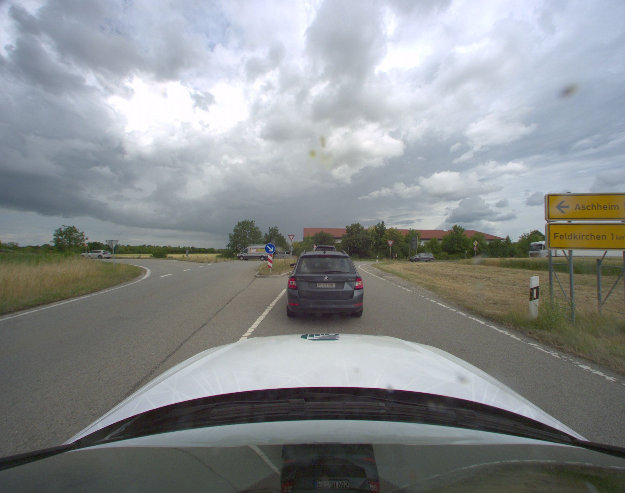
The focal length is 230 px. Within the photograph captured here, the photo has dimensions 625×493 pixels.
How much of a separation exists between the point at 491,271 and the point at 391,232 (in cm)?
3552

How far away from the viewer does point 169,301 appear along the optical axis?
6.88 meters

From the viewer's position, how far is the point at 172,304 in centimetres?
647

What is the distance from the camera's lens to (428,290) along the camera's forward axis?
8.91 m

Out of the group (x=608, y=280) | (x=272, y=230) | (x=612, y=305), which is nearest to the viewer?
(x=612, y=305)

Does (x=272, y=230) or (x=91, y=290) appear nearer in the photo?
(x=91, y=290)

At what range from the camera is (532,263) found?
812 inches

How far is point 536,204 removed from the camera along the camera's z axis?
5464mm

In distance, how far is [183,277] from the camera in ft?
42.1

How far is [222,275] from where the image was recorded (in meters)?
13.5

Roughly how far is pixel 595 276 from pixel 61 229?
75.7m

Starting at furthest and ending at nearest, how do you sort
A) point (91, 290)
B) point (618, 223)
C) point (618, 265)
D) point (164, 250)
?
point (164, 250), point (618, 265), point (91, 290), point (618, 223)

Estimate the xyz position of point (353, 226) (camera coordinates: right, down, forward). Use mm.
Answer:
(8128, -4132, 52033)

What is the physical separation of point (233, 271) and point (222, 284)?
6248 mm

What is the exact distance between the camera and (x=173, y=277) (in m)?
12.6

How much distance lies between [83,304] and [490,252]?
212ft

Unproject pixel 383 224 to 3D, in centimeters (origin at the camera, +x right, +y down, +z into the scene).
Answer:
(1708, -522, 5998)

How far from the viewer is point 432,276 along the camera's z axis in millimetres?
14505

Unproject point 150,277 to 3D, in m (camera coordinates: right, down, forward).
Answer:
(-9.08, 1.76, 12.77)

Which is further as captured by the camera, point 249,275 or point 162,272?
point 162,272

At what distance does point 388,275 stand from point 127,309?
12843mm

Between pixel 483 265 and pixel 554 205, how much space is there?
23116 millimetres

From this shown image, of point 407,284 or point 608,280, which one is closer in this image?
point 407,284
